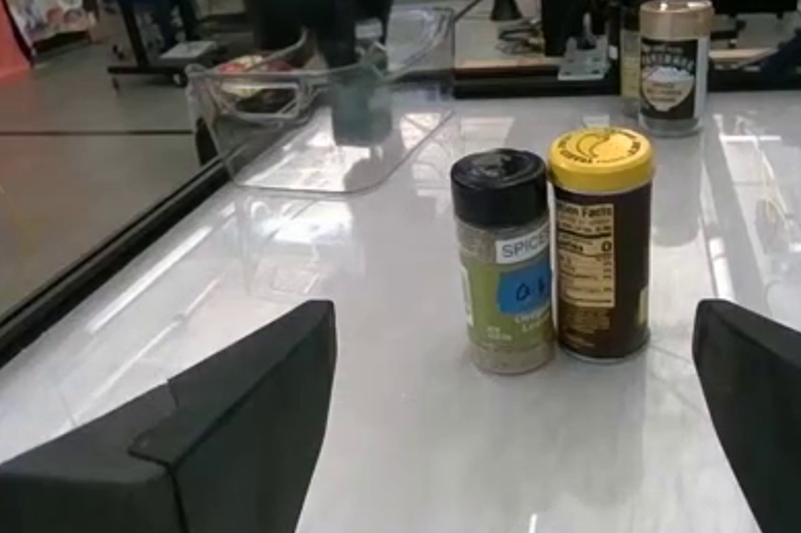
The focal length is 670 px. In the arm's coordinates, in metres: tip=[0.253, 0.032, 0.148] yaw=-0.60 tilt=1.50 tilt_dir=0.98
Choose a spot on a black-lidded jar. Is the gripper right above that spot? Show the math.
Black-lidded jar: pixel (501, 264)
Where the gripper would land: below the image
Error right in the image ≈ 0.002 m
Error up in the image ≈ 0.177 m
Image right, in the arm's axes = (cos(yaw), sin(yaw)) = (cos(-0.60), sin(-0.60)) = (0.825, -0.565)
Image up, in the arm's axes = (-sin(yaw), cos(yaw)) = (0.565, 0.825)
Move = error right × image right + error up × image up = 0.002 × (0.825, -0.565) + 0.177 × (0.565, 0.825) = (0.102, 0.145) m
Target = tip + move = (0.253, 0.032) + (0.102, 0.145) = (0.355, 0.177) m
Length of the move = √(0.102² + 0.145²) = 0.177 m
Lined up (within 0.02 m)? 0.177 ≥ 0.02, so no
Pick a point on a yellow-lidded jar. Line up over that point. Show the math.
Yellow-lidded jar: pixel (602, 245)
Where the gripper would land: below the image
Error right in the image ≈ 0.049 m
Error up in the image ≈ 0.181 m
Image right, in the arm's axes = (cos(yaw), sin(yaw)) = (cos(-0.60), sin(-0.60)) = (0.825, -0.565)
Image up, in the arm's axes = (-sin(yaw), cos(yaw)) = (0.565, 0.825)
Move = error right × image right + error up × image up = 0.049 × (0.825, -0.565) + 0.181 × (0.565, 0.825) = (0.143, 0.122) m
Target = tip + move = (0.253, 0.032) + (0.143, 0.122) = (0.396, 0.154) m
Length of the move = √(0.143² + 0.122²) = 0.188 m
Lined up to begin with (within 0.02 m)? 0.188 ≥ 0.02, so no
